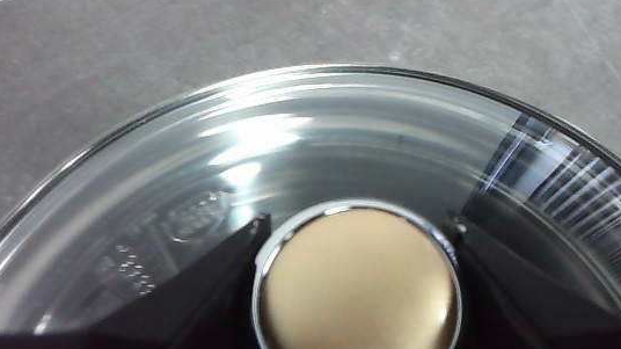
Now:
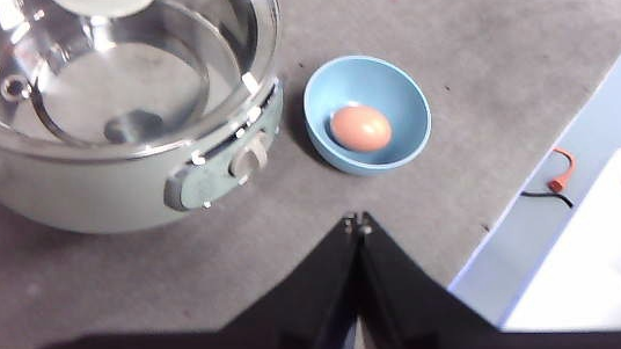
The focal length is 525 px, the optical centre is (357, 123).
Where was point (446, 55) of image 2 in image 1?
out of view
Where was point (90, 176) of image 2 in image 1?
out of view
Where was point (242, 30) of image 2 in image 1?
out of view
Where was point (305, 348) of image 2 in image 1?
on the gripper
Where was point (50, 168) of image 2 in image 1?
out of view
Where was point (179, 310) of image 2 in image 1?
out of view
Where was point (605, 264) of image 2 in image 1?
out of view
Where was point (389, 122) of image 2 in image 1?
out of view
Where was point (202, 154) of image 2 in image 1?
out of view
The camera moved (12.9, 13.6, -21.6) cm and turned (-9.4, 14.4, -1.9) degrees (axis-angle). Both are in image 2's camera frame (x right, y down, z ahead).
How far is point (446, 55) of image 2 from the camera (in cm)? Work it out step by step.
Match in image 1: out of view, so can't triangulate
Depth by eye ≈ 61.9 cm
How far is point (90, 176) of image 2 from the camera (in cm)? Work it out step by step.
Match in image 1: out of view, so can't triangulate
Depth by eye ≈ 33.0 cm
